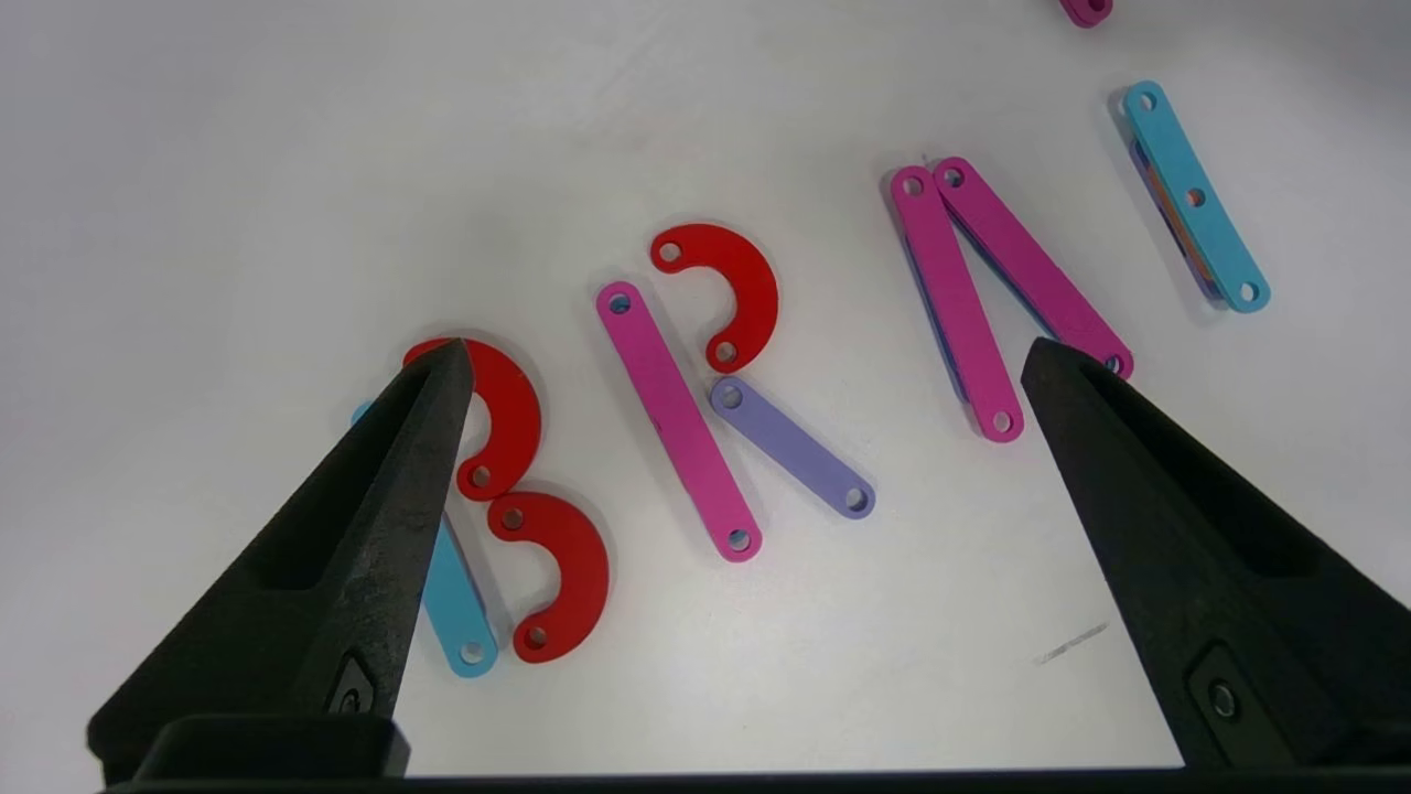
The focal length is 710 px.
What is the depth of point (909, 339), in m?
0.324
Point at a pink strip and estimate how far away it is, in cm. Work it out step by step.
Position in the image: (629, 323)
Edge pixels: (609, 285), (747, 559)
Span in the image = √((747 − 609)² + (559 − 285)²) = 307 px
True span ≈ 13.1 cm
Depth = focal length × true span ÷ span in the image = 710 × 13.1 ÷ 307 = 30.3 cm
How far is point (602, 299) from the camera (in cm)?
30.3
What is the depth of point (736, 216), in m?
0.322
